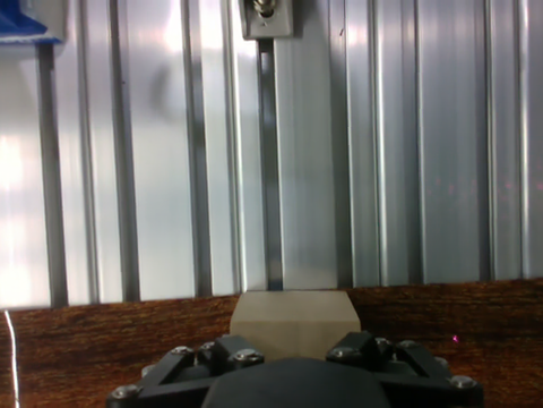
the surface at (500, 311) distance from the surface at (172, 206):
19 centimetres
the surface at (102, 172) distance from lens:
29 centimetres
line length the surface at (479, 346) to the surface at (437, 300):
4 centimetres
